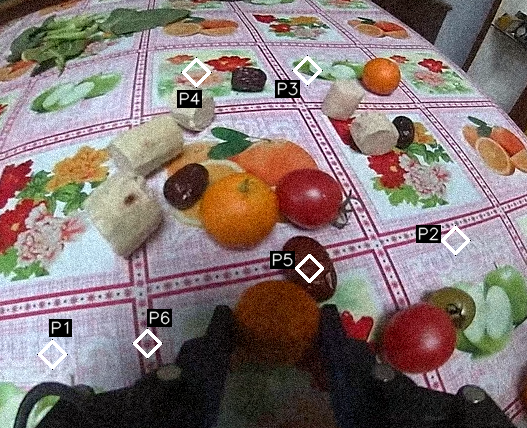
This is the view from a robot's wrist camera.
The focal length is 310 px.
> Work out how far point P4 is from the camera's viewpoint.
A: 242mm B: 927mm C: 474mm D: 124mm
A
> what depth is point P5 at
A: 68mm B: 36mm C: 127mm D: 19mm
C
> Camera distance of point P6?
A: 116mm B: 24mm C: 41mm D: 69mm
A
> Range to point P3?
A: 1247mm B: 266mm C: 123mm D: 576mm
B
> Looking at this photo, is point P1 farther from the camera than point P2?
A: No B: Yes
A
